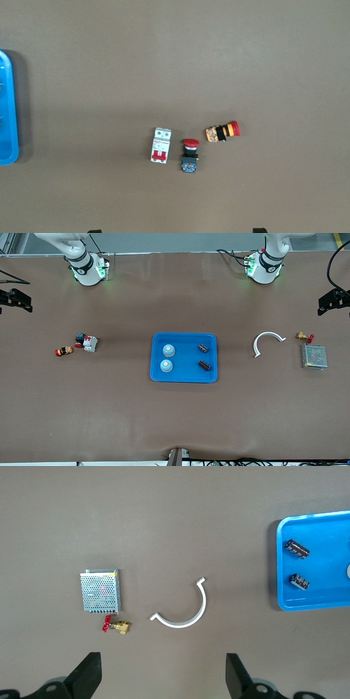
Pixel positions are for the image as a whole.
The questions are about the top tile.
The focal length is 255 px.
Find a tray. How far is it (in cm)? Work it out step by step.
Position in the image: (2, 158)
Endpoints: (0, 49), (0, 164)
Apparent size = 164 − 49 = 115 px
True size ≈ 25.8 cm
Depth = focal length × true size ÷ apparent size = 255 × 25.8 ÷ 115 = 57.2 cm
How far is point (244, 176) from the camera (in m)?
0.65
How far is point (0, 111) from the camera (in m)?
0.59
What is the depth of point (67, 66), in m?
0.57
